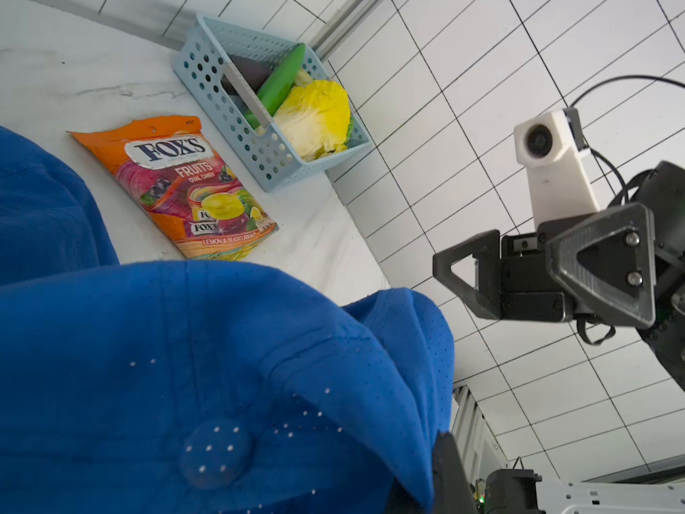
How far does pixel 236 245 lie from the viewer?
0.41 meters

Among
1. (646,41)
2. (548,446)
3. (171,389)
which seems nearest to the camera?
(171,389)

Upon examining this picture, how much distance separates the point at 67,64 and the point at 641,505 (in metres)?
0.74

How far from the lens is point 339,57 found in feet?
2.32

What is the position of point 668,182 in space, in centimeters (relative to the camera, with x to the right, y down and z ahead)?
(23.4, -5.1, 20.2)

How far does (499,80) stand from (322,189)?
1.211ft

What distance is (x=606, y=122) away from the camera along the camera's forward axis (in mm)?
493

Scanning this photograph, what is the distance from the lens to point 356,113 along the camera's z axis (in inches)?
28.09

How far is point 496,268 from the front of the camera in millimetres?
227

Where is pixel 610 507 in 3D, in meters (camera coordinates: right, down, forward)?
(0.306, 0.271, 0.330)

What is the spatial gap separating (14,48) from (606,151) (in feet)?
2.43

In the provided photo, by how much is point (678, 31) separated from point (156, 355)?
73.4 centimetres

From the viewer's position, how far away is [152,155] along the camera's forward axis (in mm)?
384

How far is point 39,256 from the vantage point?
226 mm

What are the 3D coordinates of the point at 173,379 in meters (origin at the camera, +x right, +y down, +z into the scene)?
(-0.042, 0.030, 0.099)

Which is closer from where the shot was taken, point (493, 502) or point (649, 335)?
point (649, 335)

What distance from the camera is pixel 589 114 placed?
1.651ft

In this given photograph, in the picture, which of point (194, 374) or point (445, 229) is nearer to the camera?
point (194, 374)

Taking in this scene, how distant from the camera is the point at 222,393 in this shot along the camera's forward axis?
9.8cm

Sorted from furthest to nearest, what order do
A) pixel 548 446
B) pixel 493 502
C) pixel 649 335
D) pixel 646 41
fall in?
1. pixel 548 446
2. pixel 646 41
3. pixel 493 502
4. pixel 649 335

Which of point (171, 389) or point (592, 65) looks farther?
point (592, 65)

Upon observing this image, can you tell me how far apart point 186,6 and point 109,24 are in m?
0.10

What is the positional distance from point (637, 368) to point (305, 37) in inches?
33.99
